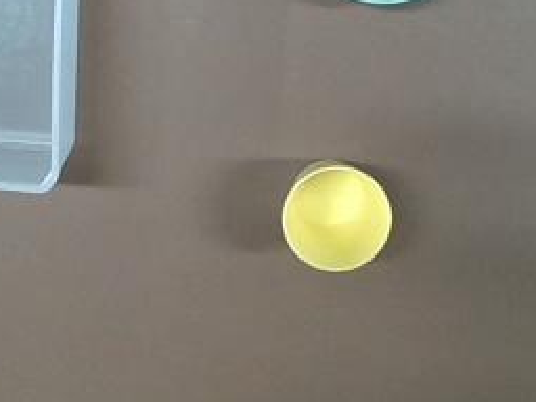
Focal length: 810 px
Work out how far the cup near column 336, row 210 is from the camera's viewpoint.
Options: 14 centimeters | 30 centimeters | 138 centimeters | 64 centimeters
64 centimeters

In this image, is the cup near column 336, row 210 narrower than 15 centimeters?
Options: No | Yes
Yes

